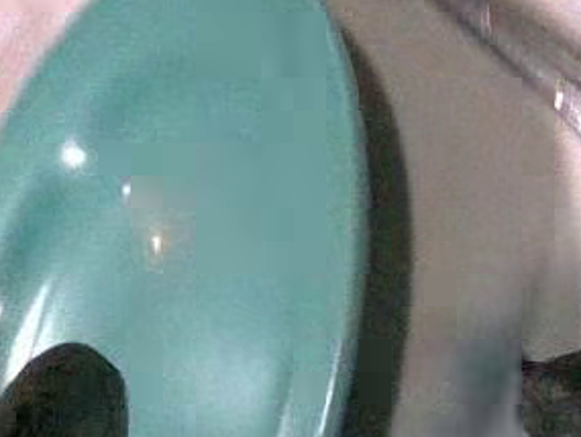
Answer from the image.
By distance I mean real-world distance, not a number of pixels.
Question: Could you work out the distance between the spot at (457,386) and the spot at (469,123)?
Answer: 5.0 centimetres

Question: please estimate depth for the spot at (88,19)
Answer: 25.4 centimetres

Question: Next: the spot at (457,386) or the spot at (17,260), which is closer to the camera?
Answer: The spot at (457,386)

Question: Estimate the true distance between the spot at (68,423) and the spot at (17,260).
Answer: 21.5 centimetres

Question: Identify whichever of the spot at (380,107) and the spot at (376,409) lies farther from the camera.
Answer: The spot at (380,107)

